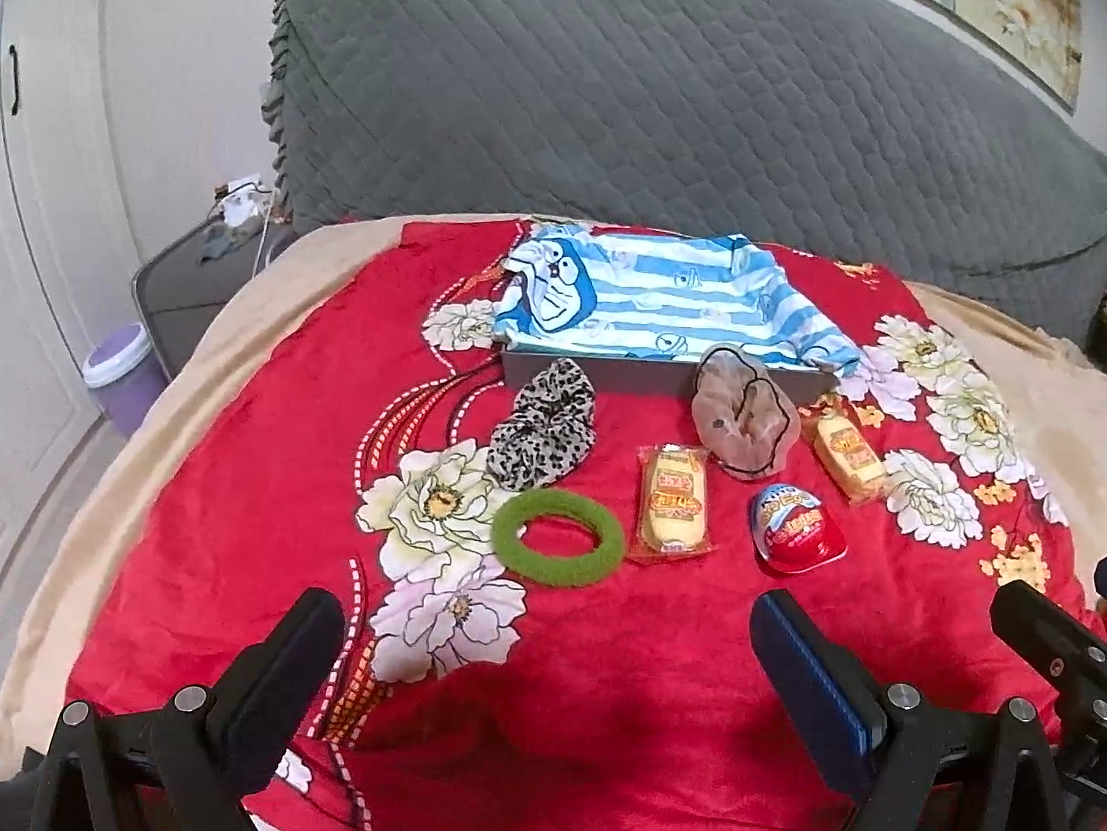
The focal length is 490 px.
> Which is further into the scene, the dark side table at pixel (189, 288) or the leopard scrunchie at pixel (545, 422)?
The dark side table is further.
> Does the leopard scrunchie at pixel (545, 422) measure less than 93 mm from side to side?
yes
> Hey, which is nearer the camera, the grey quilted headboard or the sheer brown scrunchie at pixel (744, 415)?
That would be the sheer brown scrunchie.
> Which sits in front relative to the camera, the red egg-shaped sweet or the red floral blanket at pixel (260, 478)?
The red egg-shaped sweet is the nearer one.
